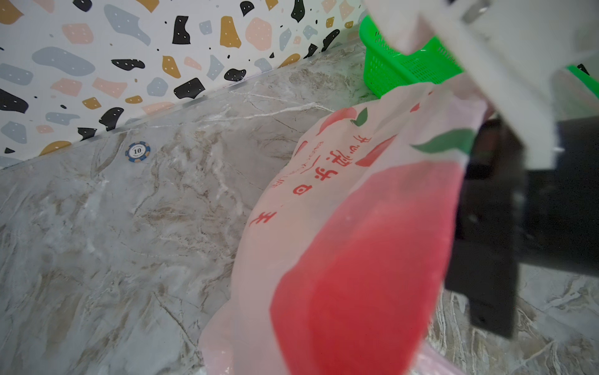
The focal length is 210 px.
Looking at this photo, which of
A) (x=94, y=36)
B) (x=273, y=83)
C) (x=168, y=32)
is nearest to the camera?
(x=94, y=36)

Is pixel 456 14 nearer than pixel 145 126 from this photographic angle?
Yes

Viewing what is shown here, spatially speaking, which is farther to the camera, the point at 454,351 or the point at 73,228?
the point at 73,228

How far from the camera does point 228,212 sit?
333 millimetres

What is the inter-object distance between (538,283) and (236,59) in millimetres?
628

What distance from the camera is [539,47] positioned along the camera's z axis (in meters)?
0.064

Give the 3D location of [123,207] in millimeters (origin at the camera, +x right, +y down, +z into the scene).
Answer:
(-272, 15, 330)

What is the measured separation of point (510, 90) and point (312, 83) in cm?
43.4

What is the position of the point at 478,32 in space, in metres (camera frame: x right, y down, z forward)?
(0.060, -0.051, 0.069)

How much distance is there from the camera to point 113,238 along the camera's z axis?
0.312 metres

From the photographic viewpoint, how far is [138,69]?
0.361 metres

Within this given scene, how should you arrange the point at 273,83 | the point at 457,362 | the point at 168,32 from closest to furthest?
the point at 457,362 → the point at 168,32 → the point at 273,83

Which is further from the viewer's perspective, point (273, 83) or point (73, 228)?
point (273, 83)

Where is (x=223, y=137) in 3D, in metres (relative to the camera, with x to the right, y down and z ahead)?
(-0.135, -0.104, 0.389)

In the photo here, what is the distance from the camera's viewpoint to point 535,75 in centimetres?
6.5

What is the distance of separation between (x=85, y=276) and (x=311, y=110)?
0.438 m

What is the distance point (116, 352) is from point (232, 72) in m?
0.478

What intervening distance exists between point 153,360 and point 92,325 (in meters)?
0.094

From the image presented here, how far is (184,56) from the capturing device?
1.254 ft

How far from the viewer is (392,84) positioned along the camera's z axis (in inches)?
14.66

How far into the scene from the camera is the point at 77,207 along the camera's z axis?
328 mm

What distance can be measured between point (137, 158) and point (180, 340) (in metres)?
0.283

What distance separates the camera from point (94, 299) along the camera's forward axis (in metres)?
0.280
